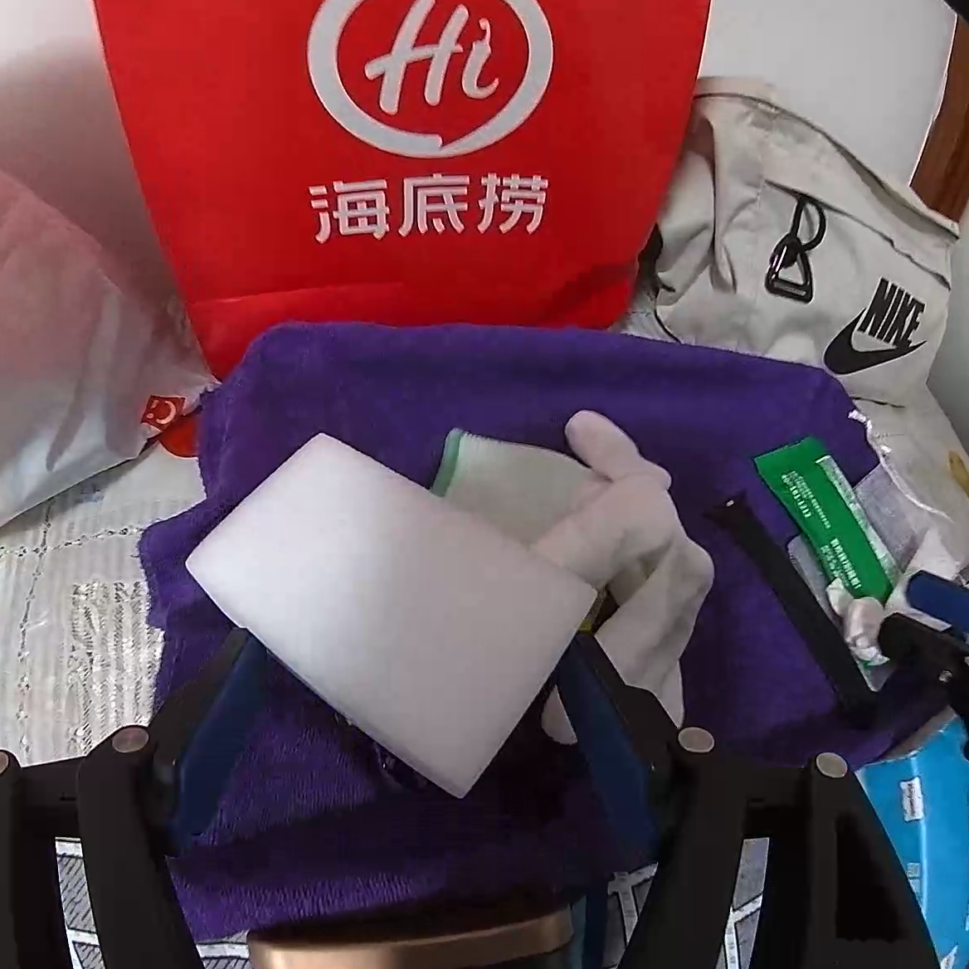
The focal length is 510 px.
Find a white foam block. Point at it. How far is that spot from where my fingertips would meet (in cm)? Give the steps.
Where the fingertips would meet: at (409, 639), depth ≈ 13.1 cm
White foam block: at (429, 627), depth ≈ 10.5 cm
Ahead = object depth - fingertip depth = 10.5 - 13.1 = -2.6 cm
Right of the fingertips ≈ 0.4 cm
Down from the fingertips ≈ -0.9 cm
Total distance = √(ahead² + right² + down²) = √((-2.6)² + 0.4² + (-0.9)²) = 2.8 cm
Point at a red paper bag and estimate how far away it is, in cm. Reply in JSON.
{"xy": [387, 125], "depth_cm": 14.5}
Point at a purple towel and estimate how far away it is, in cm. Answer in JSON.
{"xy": [323, 826], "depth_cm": 12.4}
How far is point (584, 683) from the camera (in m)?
0.096
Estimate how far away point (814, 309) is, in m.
0.207
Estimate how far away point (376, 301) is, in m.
0.217
